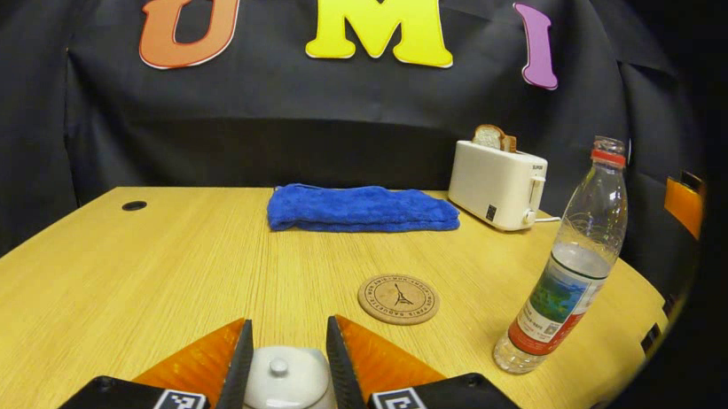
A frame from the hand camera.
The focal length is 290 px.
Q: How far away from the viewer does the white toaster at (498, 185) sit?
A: Approximately 47.8 cm.
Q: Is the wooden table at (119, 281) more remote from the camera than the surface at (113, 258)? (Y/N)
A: N.
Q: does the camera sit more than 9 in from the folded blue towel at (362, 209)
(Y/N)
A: Y.
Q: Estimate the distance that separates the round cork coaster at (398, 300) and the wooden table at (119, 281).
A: 31.0 cm
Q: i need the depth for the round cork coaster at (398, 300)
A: It's roughly 27.6 cm from the lens.
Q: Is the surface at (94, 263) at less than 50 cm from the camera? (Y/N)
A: Y.
